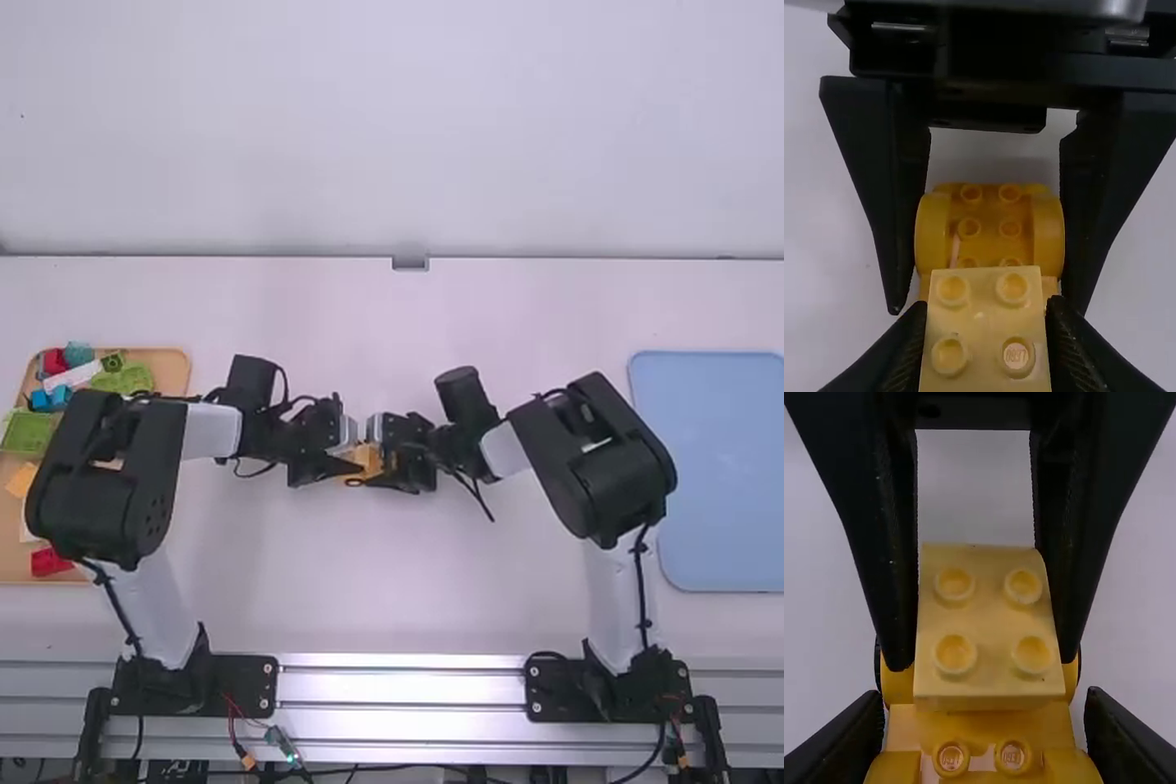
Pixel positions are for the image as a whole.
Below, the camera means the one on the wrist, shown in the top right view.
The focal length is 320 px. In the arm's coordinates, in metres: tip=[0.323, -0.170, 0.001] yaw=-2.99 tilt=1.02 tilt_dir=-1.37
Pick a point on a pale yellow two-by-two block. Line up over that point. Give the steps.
Pale yellow two-by-two block: pixel (983, 333)
Going straight down, the gripper lands at: (988, 316)
Offset right in the picture ≈ -0.001 m
Offset up in the picture ≈ -0.005 m
Picture right, in the arm's axes = (cos(yaw), sin(yaw)) = (cos(-2.99), sin(-2.99)) = (-0.989, -0.151)
Picture up, in the arm's axes = (-sin(yaw), cos(yaw)) = (0.151, -0.989)
Move = offset right × picture right + offset up × picture up = -0.001 × (-0.989, -0.151) + (-0.005) × (0.151, -0.989) = (0.000, 0.005) m
Goal = tip + move = (0.323, -0.170) + (0.000, 0.005) = (0.323, -0.165) m
Length of the move = √(0.000² + 0.005²) = 0.005 m
Lined up already (within 0.02 m)? 0.005 < 0.02, so yes
